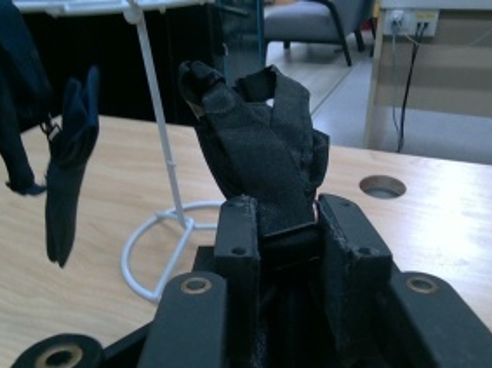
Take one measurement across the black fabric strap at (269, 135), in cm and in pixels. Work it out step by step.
Real span ≈ 3.8 cm
Edge pixels: (205, 159), (309, 121)
Apparent span = √((309 − 205)² + (159 − 121)²) = 111 px
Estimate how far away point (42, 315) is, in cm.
29.1
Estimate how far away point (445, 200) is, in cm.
38.3
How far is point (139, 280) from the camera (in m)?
0.314
